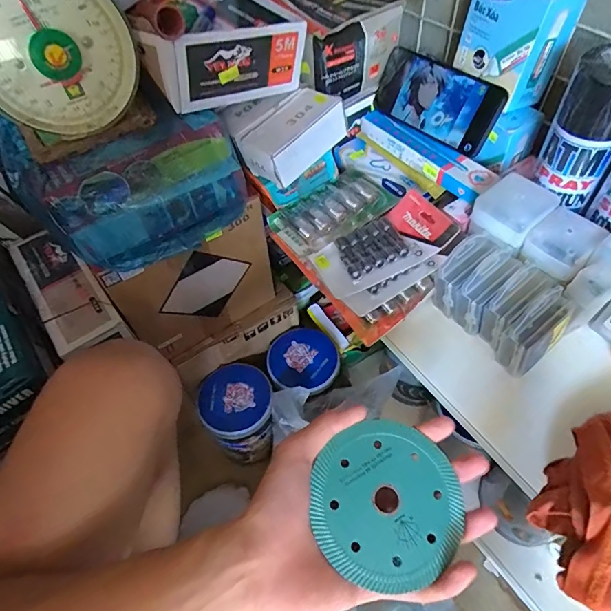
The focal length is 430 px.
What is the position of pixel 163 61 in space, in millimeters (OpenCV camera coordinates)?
(-138, -236, 419)

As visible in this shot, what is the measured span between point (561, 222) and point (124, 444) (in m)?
0.436

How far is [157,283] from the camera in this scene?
52.2 cm

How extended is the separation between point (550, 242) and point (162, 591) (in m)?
0.425

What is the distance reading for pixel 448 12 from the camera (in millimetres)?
553

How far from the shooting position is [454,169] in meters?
0.487

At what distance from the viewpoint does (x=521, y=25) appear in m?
0.426

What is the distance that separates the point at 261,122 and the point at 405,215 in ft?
0.649

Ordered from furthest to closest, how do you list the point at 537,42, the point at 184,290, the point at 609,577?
the point at 184,290, the point at 537,42, the point at 609,577

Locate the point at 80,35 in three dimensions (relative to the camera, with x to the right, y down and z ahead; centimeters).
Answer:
(-20.2, -24.2, 38.8)

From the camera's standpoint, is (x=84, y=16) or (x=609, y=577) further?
(x=84, y=16)

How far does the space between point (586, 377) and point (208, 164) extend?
18.12 inches

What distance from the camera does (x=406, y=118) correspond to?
0.543 m

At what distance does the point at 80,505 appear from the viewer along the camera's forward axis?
309mm

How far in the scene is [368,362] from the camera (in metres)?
0.775

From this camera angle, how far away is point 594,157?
0.398 meters

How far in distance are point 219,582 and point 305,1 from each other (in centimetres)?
61.3

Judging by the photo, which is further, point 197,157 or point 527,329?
point 197,157

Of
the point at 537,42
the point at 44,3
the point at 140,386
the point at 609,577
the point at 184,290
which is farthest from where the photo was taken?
the point at 184,290

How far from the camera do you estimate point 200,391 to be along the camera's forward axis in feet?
2.213

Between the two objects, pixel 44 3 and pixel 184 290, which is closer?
pixel 44 3

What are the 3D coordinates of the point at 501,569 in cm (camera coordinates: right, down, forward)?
(28.4, 38.2, 62.6)

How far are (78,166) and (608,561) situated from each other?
510 millimetres
